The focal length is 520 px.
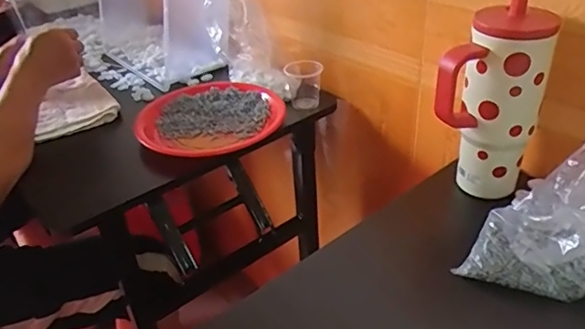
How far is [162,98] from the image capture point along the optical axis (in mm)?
910

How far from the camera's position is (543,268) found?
486 mm

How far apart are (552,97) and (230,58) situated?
0.58m

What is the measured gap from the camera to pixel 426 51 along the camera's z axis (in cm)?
74.4

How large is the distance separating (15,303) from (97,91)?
0.41 meters

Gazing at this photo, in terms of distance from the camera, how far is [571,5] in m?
0.56

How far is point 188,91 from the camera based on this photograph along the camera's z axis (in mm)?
933

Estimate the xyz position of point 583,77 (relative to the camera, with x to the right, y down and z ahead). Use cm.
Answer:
(35.1, -10.5, 62.2)

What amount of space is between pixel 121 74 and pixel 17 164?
1.242 ft

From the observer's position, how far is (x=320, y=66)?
875 millimetres

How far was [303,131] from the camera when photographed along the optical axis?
87.3 cm

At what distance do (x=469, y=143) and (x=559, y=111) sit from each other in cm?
15.8

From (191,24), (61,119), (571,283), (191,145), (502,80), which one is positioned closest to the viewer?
(571,283)

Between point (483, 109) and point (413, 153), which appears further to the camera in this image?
point (413, 153)

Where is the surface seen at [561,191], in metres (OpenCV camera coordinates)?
(0.266, 0.027, 0.510)

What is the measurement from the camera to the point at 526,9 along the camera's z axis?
54.7 centimetres

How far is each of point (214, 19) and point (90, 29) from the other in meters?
0.52

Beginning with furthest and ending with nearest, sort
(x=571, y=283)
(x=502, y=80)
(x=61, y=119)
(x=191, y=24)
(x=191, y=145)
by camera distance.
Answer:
1. (x=191, y=24)
2. (x=61, y=119)
3. (x=191, y=145)
4. (x=502, y=80)
5. (x=571, y=283)

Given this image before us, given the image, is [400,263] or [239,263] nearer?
[400,263]

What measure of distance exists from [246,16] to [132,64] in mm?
293

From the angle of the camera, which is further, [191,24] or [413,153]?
[191,24]

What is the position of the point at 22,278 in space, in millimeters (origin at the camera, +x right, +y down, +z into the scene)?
(-455, 192, 869)

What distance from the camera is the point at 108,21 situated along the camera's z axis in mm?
1283
